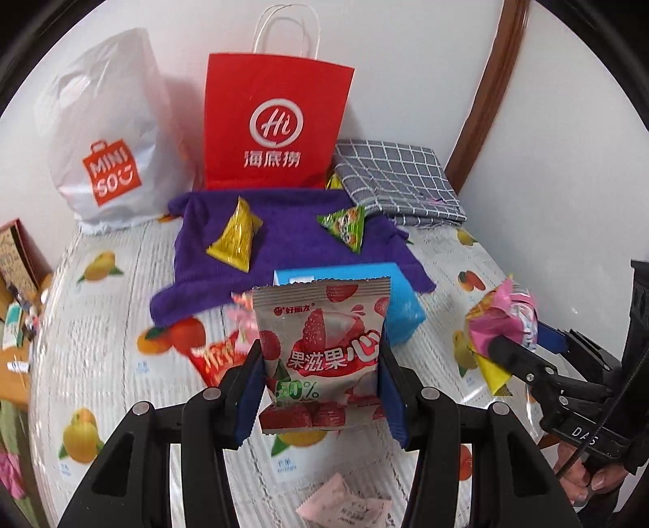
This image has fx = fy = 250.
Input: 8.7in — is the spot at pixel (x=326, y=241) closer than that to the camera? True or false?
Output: False
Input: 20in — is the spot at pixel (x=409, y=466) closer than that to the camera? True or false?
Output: True
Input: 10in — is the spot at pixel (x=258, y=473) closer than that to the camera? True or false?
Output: True
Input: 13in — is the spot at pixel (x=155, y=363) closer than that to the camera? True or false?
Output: True
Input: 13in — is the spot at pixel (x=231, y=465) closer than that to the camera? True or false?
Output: True
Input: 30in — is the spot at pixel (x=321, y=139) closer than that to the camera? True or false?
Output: True
